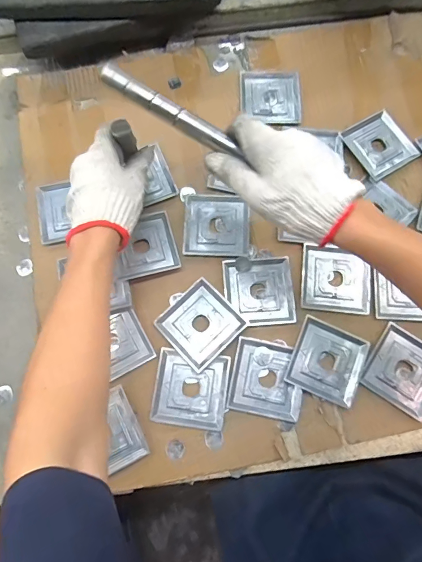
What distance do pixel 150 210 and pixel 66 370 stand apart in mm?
290

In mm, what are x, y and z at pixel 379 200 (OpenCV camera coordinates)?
(237, -113, 534)

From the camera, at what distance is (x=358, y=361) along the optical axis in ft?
1.589

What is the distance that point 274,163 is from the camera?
0.329 meters

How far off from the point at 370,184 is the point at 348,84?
0.170 metres

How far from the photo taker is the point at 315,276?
0.510 meters

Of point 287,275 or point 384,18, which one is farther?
point 384,18

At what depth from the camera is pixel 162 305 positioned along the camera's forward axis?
19.88 inches

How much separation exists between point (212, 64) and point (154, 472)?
599 millimetres

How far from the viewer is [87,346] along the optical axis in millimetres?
329

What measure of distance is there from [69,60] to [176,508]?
1.102 m

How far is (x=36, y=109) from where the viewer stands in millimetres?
574

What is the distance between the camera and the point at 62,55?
567 millimetres

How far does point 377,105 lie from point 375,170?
12.6 cm

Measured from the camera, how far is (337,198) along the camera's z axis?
32.6 cm

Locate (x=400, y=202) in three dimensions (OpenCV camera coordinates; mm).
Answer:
(266, -111, 533)

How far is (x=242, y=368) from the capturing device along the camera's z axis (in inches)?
19.06

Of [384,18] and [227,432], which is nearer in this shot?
[227,432]

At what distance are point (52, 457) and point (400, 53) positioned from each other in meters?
0.730

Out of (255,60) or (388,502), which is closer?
(388,502)

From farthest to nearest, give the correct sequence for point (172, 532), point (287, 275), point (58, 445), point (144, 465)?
1. point (172, 532)
2. point (287, 275)
3. point (144, 465)
4. point (58, 445)

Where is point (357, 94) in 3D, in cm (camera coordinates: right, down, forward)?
(22.5, -28.8, 58.5)

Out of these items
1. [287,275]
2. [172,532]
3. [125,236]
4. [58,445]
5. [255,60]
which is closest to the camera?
[58,445]
